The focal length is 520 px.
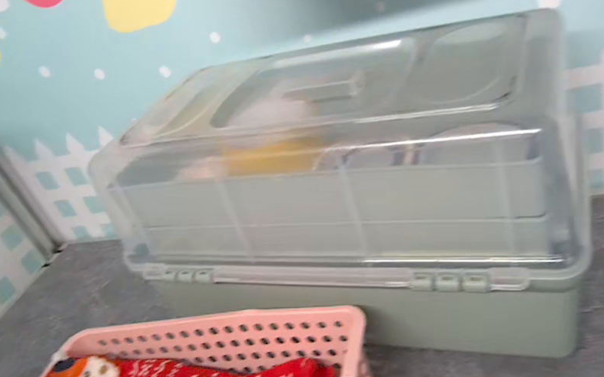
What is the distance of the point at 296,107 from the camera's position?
17.66 inches

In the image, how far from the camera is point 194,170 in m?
0.452

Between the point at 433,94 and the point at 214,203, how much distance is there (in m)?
0.205

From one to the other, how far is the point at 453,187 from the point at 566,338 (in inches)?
5.95

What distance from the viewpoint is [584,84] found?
51.9 cm

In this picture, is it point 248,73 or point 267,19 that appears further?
point 267,19

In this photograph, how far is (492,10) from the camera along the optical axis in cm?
51.8

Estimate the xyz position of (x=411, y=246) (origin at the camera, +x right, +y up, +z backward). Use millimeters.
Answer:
(86, -42, -389)

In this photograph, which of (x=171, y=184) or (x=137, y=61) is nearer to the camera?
(x=171, y=184)

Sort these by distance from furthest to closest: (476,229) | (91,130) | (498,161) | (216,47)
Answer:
1. (91,130)
2. (216,47)
3. (476,229)
4. (498,161)

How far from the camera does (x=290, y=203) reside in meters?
0.421

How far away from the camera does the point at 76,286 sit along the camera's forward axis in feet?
2.543

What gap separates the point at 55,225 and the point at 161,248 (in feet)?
1.613

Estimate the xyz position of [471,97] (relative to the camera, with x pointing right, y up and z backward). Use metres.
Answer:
(0.121, 0.060, -0.352)

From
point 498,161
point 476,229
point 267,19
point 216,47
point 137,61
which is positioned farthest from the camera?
point 137,61

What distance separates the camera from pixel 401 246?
1.288ft

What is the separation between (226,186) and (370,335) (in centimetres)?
17.8

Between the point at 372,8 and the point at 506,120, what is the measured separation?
281 mm

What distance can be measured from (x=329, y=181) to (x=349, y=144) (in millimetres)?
34

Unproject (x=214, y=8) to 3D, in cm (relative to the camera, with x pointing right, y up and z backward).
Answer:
(-9.6, 19.5, -62.2)

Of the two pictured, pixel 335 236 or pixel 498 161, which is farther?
pixel 335 236

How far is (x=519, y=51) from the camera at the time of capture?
1.255 feet

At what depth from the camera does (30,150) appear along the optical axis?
846 millimetres
